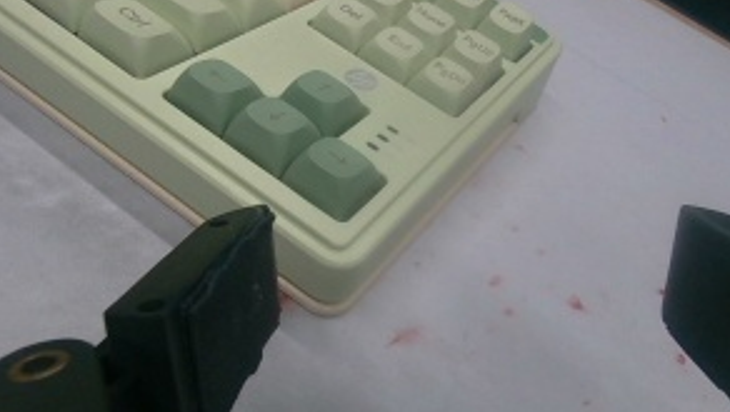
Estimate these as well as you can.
Operator: From the camera, how far is the arrow keys at (276, 131)?
Robot: 134 mm.
Operator: Give me the depth of the spot at (346, 298).
Robot: 132 mm.
Operator: Compare the depth of the spot at (478, 13) and the spot at (576, 103); which is closer to the camera?
Robot: The spot at (478, 13).
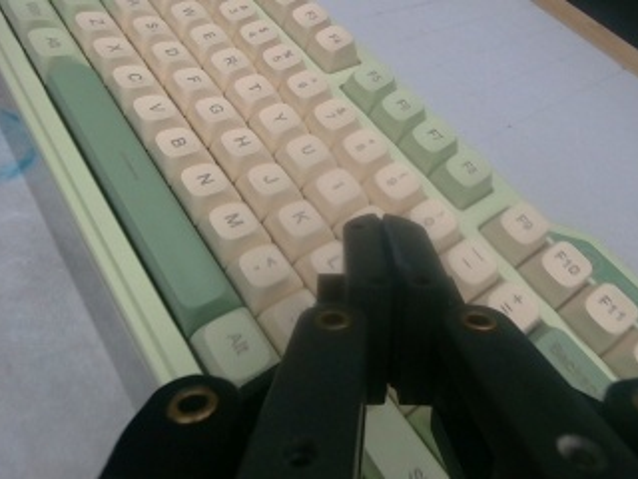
Operator: From the camera, how far is the spot at (34, 348)?
Robot: 134 mm.
Operator: Give me the depth of the keyboard at (252, 170).
Robot: 148 mm.
Operator: Compare the depth of the spot at (387, 30) and the spot at (100, 188); which is closer to the camera?
Robot: The spot at (100, 188).
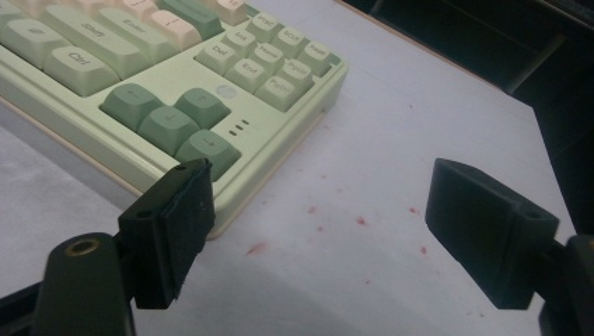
Operator: From the camera, how far is the arrow keys at (168, 122)?
Robot: 119 mm.
Operator: Give me the depth of the spot at (339, 184).
Robot: 173 mm.
Operator: Compare the depth of the spot at (188, 192) and the spot at (586, 104); which is closer to the camera?
Robot: The spot at (188, 192).
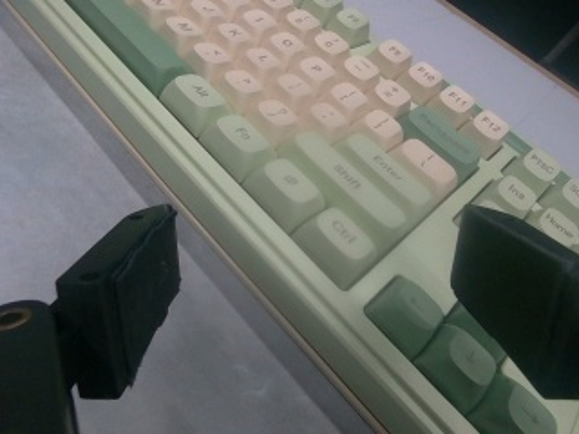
Operator: From the camera, how far is the spot at (127, 46)?
Robot: 143 mm.
Operator: Give me the depth of the keyboard at (328, 152).
Robot: 137 mm.
Operator: Compare the depth of the spot at (185, 154) and the spot at (558, 169); which is closer to the camera?
Robot: The spot at (185, 154).
